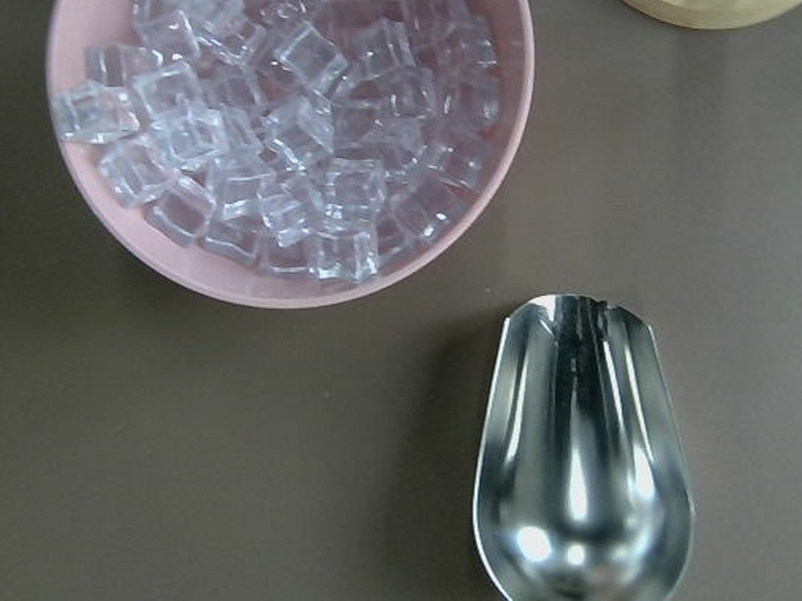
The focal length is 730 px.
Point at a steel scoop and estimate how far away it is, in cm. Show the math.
Position in the image: (581, 476)
Edge pixels: (480, 447), (680, 447)
Size in pixels = 680 - 480 = 200 px
Actual size ≈ 9.5 cm
Depth = focal length * actual size / size in pixels = 730 * 9.5 / 200 = 34.7 cm
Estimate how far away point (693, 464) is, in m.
0.366
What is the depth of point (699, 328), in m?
0.370
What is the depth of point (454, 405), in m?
0.375
